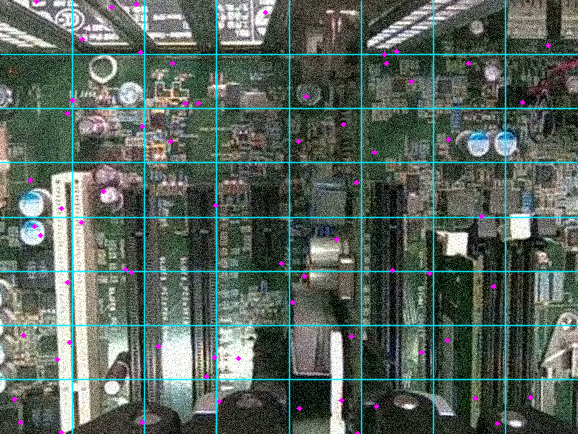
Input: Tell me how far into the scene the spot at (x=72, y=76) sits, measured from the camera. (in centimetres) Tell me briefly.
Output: 19.3 centimeters from the camera.
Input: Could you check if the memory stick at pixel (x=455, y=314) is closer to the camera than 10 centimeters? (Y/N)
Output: N
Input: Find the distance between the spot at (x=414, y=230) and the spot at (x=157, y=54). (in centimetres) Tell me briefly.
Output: Roughly 10.5 centimeters.
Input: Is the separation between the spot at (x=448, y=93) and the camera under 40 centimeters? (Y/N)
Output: Y
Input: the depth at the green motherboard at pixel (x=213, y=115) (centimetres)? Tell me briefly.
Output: It's about 19.9 centimeters away.
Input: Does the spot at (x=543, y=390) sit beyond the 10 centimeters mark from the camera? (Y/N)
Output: Y
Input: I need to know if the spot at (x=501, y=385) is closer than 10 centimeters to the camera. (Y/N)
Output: N
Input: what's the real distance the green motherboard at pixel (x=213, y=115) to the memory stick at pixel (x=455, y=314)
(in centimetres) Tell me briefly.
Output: They're about 10.1 centimeters apart.
